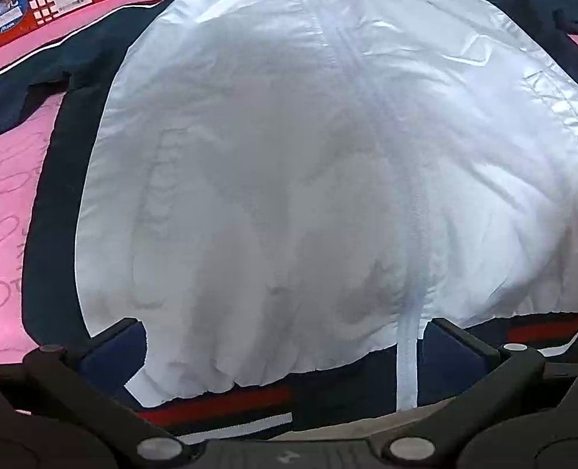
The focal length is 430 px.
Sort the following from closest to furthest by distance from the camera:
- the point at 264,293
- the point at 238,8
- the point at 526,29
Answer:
the point at 264,293 < the point at 526,29 < the point at 238,8

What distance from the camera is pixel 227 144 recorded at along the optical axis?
24.9cm

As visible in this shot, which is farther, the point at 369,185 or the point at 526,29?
the point at 526,29

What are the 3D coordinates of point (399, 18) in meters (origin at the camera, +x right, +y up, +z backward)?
(0.098, 0.191, -0.338)

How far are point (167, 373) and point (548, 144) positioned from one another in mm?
258

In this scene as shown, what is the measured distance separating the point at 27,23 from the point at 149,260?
1.886 feet

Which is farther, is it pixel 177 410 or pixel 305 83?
pixel 305 83

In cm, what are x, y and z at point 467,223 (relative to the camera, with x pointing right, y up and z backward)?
(9.1, 0.5, -20.7)

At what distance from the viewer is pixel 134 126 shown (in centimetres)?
28.0

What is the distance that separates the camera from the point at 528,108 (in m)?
0.250

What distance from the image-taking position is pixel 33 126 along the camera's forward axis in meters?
0.330

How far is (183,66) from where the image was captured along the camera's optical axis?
33.1cm

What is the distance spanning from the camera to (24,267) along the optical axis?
0.218 meters

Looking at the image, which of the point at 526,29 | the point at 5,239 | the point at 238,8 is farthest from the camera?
the point at 238,8

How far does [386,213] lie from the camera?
20.6 centimetres

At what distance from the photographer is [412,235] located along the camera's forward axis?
206 mm

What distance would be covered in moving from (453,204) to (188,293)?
13.8 cm

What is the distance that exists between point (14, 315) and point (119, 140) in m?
0.135

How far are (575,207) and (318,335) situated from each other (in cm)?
16.5

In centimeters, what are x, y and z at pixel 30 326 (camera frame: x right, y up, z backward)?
(-14.2, -5.2, -20.4)

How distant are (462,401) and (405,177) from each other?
0.153 meters

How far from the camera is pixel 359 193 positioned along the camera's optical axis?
0.684 feet
